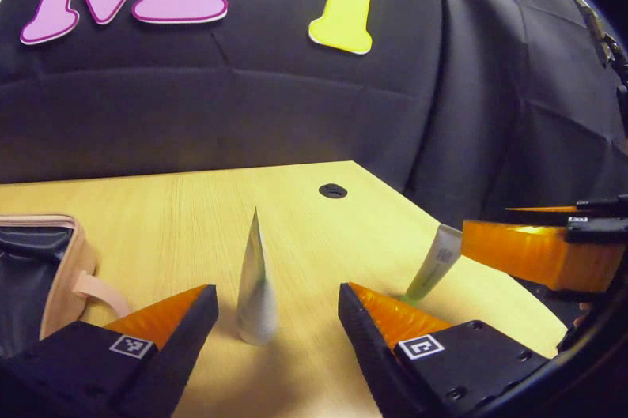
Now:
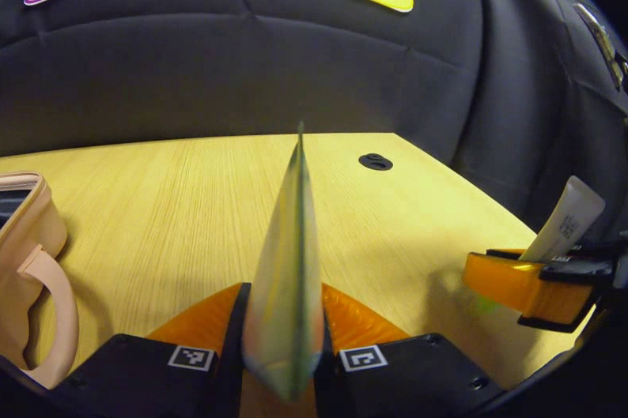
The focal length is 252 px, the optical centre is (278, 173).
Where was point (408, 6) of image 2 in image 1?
[366, 48]
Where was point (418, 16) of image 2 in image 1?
[377, 54]
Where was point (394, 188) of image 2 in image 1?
[348, 214]
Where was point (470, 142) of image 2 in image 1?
[424, 163]
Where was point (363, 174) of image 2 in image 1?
[322, 202]
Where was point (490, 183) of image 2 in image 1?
[445, 198]
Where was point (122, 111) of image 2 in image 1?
[118, 150]
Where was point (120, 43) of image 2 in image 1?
[115, 90]
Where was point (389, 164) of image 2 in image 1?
[344, 192]
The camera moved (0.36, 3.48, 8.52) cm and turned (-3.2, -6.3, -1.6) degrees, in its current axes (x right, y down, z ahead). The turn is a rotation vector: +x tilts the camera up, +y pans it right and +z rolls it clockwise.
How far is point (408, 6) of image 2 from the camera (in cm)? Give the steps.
Same point in image 1: (366, 48)
Lens distortion: too large to triangulate
Estimated depth ≈ 32.0 cm
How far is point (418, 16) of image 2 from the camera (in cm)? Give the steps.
Same point in image 1: (377, 54)
Lens distortion: too large to triangulate
Estimated depth ≈ 33.5 cm
